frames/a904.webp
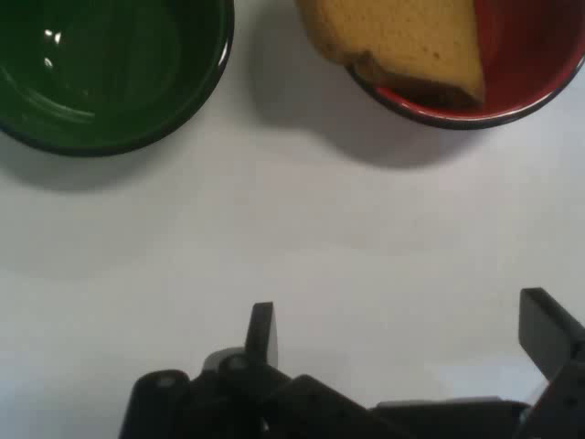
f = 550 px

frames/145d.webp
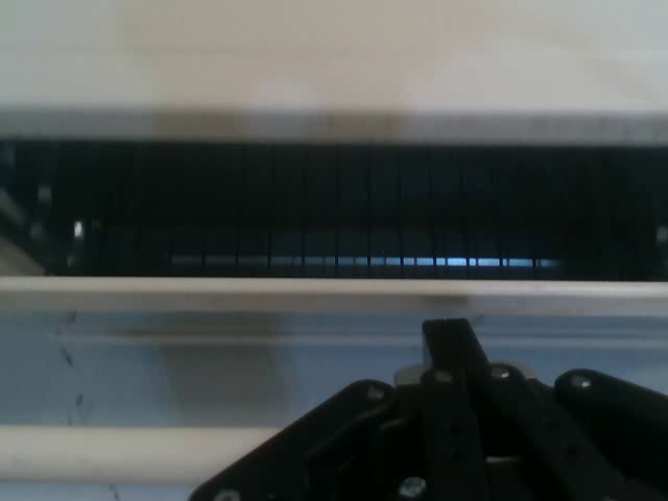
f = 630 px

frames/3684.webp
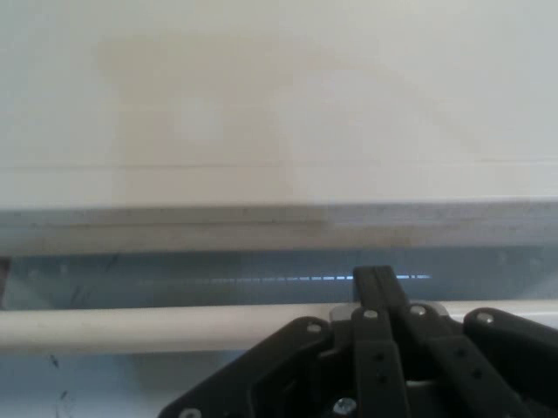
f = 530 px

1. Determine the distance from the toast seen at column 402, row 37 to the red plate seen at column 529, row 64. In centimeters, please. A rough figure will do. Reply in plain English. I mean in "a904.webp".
The segment joining the toast seen at column 402, row 37 and the red plate seen at column 529, row 64 has a length of 9 centimeters.
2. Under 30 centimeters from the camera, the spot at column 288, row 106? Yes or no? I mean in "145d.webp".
Yes
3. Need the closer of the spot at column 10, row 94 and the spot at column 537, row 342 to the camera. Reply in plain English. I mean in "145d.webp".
In the comparison between the spot at column 10, row 94 and the spot at column 537, row 342, the closer to the camera is the spot at column 10, row 94.
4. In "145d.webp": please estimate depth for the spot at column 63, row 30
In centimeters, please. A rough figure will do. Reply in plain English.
The range from the camera to the spot at column 63, row 30 is 19 centimeters.
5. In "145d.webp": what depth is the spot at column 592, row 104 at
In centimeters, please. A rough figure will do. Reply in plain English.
The depth of the spot at column 592, row 104 is 19 centimeters.
